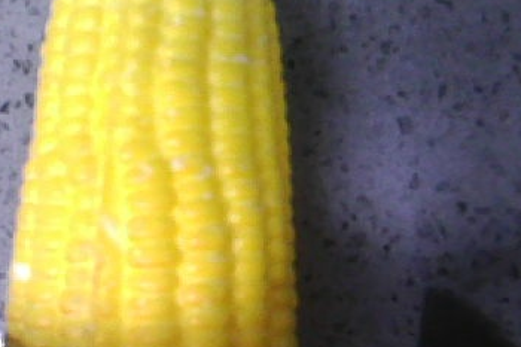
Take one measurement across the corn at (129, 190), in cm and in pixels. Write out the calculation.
Real span: about 4.3 cm
Endpoints: (23, 190), (289, 190)
Apparent span = 289 - 23 = 266 px
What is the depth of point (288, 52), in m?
0.150
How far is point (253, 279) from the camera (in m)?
0.110
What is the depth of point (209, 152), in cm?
11.0
